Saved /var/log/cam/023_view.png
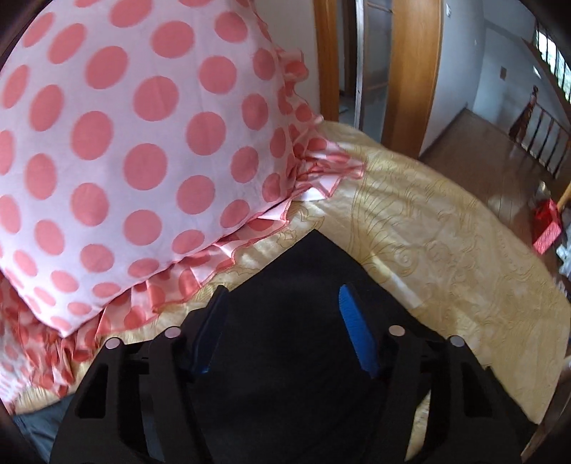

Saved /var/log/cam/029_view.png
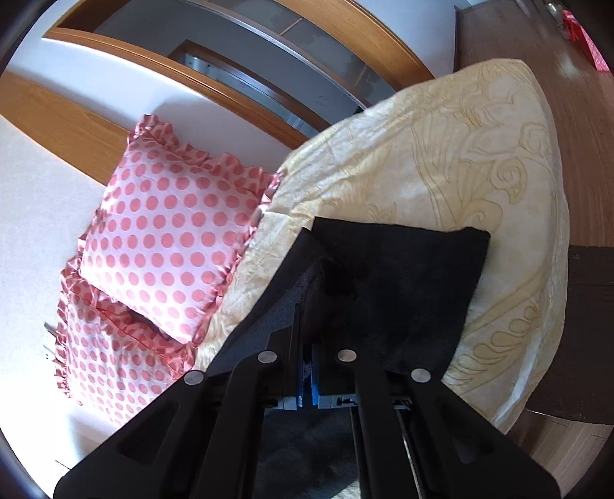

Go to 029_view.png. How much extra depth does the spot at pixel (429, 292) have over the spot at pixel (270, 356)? 3.1 cm
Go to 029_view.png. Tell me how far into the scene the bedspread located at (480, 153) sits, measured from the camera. 10.7 cm
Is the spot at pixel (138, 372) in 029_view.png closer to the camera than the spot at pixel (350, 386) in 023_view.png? no
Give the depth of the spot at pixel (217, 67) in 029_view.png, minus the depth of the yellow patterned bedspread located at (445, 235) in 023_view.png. 150.4 cm
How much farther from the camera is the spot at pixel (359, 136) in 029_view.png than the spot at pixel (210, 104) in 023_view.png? 13.7 cm
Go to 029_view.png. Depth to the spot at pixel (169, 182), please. 39.8 cm
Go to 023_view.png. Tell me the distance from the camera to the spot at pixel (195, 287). 16.9 cm
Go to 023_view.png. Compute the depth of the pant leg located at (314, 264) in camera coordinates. 16.9 cm
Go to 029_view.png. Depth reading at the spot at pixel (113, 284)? 38.8 cm
